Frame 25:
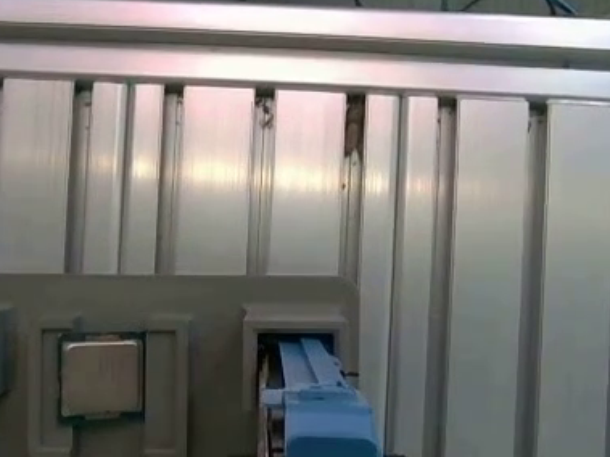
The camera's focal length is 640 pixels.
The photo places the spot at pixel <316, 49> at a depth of 29 centimetres.
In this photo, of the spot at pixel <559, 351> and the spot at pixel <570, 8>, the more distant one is the spot at pixel <570, 8>.
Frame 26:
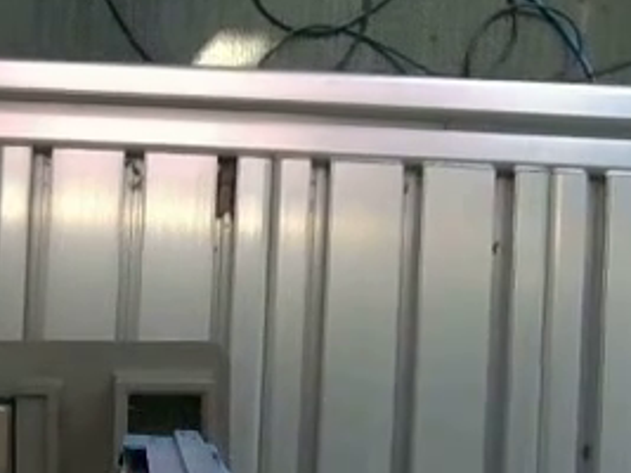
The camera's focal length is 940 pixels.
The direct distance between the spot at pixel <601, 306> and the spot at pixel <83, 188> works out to 23 centimetres.
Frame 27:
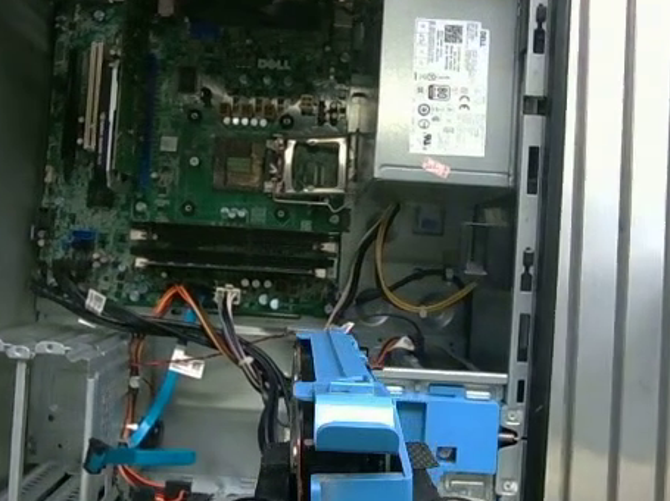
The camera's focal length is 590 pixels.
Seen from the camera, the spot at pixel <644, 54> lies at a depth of 51 centimetres.
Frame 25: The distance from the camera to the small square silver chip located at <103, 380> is 25 centimetres.
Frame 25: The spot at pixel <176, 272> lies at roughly 27 centimetres from the camera.
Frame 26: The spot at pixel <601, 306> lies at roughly 43 centimetres from the camera.
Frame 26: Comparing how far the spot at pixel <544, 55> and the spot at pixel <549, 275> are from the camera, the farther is the spot at pixel <544, 55>.
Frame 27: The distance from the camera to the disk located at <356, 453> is 13 centimetres.
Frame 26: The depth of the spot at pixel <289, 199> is 41 centimetres.
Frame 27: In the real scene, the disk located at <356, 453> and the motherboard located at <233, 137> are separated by 37 centimetres, point to point.
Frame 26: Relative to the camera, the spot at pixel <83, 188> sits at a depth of 40 centimetres.
